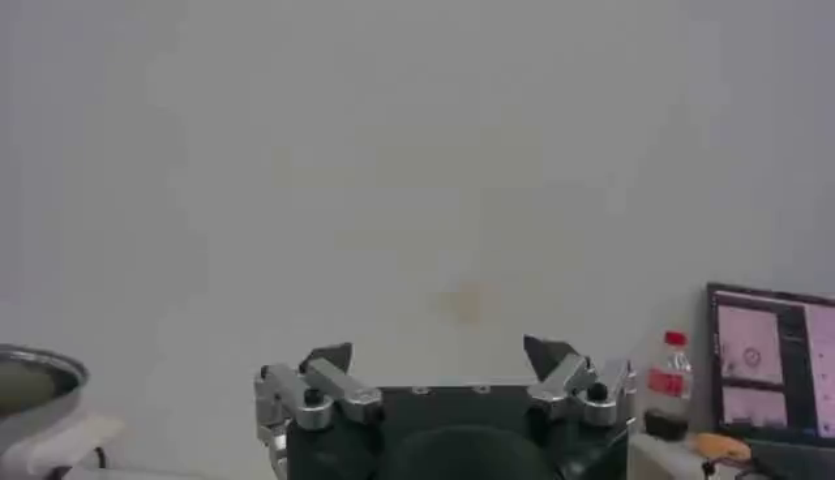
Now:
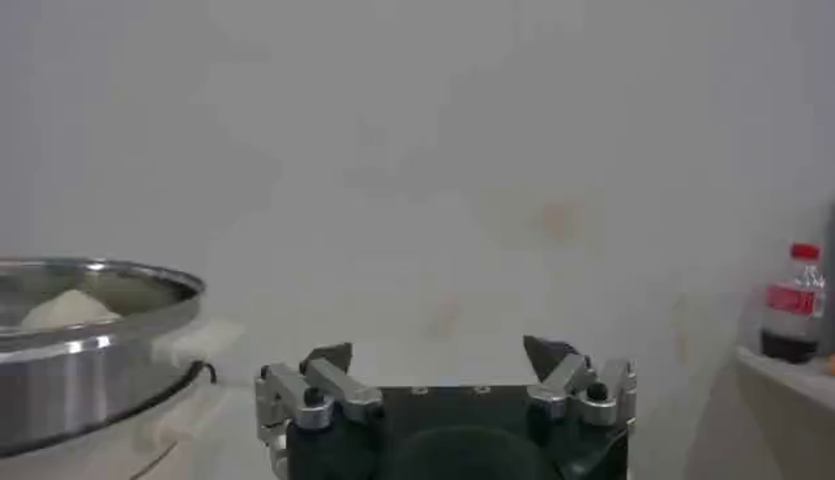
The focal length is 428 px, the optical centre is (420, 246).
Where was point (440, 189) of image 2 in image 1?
[354, 270]
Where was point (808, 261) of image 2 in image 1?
[678, 347]
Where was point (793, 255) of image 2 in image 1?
[666, 341]
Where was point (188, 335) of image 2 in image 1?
[50, 440]
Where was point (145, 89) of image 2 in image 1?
[62, 157]
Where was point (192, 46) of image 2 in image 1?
[117, 120]
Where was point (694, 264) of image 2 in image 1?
[588, 345]
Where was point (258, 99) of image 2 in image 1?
[181, 175]
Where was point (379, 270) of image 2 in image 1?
[291, 347]
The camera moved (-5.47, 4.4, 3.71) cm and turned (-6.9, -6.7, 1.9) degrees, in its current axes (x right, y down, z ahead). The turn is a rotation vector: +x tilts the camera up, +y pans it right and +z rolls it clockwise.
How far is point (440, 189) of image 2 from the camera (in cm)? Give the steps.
In image 1: (354, 270)
Lens distortion: small
Without the rotation = (354, 270) rotated by (6.9, 6.7, -1.9) degrees = (405, 220)
Parallax in x = 405 - 440 = -35 px
Pixels from centre = 405 - 420 = -15 px
Depth = (focal length * move right - pixels from centre * move ahead) / parallax = (428 * (-5.47) - (-15) * 3.71) / (-35) = (-2341.16 - (-55.65)) / (-35) = -2285.51 / (-35) = 65.3 cm
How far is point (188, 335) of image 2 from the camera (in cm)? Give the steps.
In image 1: (50, 440)
Lens distortion: small
Without the rotation = (50, 440) rotated by (6.9, 6.7, -1.9) degrees = (148, 377)
Parallax in y = 377 - 335 = 42 px
Pixels from centre = 377 - 246 = 131 px
Depth = (focal length * move down - pixels from centre * move ahead) / parallax = (428 * 4.4 - 131 * 3.71) / 42 = (1883.2 - 486.01) / 42 = 1397.19 / 42 = 33.3 cm
